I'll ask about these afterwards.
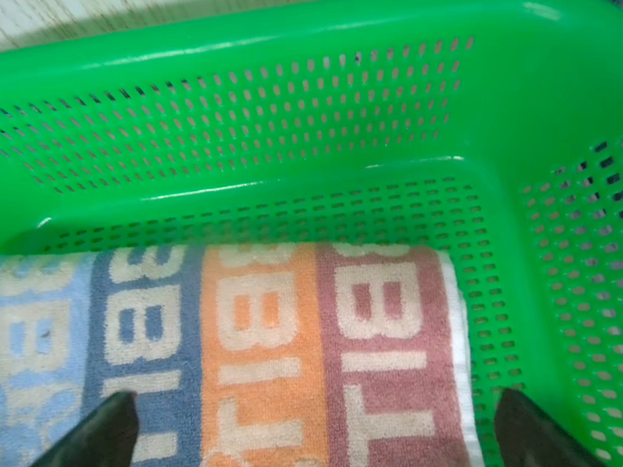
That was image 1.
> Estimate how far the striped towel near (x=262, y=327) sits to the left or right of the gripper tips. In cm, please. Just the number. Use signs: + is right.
-2.5
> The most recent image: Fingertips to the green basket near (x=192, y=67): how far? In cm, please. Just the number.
13.9
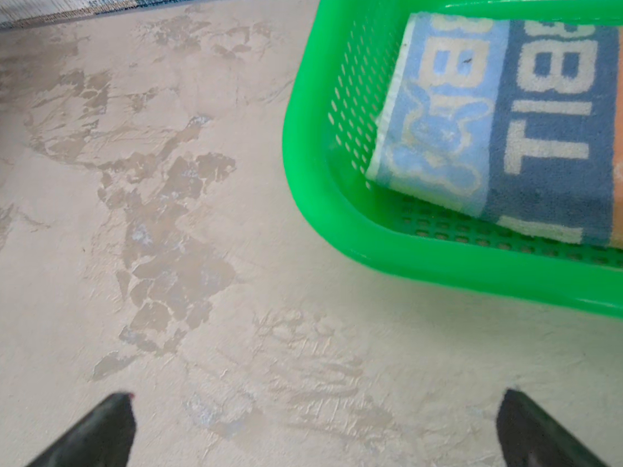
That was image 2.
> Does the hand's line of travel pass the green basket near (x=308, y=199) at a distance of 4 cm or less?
Yes
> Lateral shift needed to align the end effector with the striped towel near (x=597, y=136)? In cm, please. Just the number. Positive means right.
16.0
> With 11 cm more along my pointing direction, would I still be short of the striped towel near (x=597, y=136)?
Yes
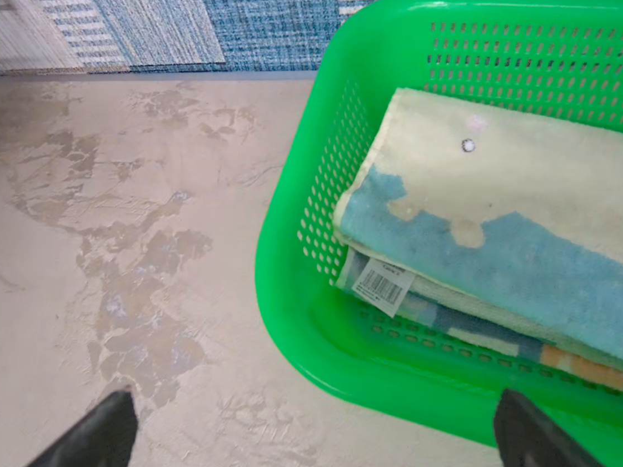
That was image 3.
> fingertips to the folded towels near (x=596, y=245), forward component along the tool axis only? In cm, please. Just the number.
12.0
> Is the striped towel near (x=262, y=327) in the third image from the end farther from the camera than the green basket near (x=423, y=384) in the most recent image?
Yes
